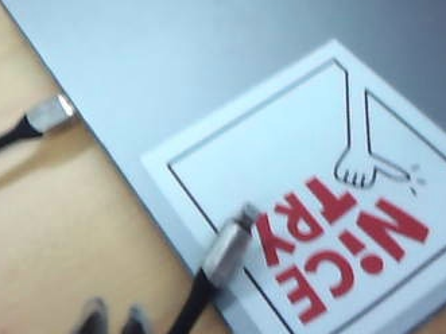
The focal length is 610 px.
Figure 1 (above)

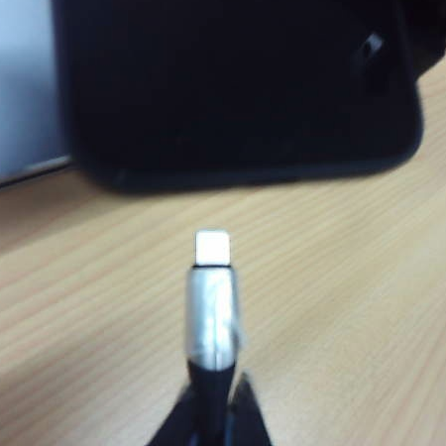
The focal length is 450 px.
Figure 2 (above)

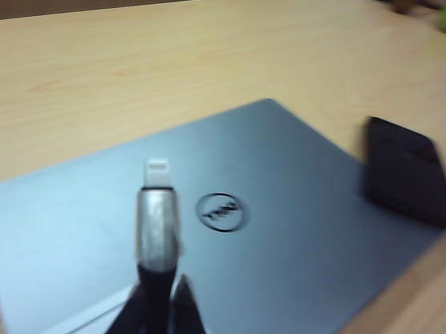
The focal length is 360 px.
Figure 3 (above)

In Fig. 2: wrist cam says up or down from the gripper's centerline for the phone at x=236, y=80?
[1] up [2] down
1
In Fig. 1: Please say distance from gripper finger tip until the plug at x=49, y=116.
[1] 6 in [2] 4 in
1
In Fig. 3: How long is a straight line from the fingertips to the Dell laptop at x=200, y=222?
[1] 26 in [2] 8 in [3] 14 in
2
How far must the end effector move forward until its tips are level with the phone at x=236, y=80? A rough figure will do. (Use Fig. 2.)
1 in
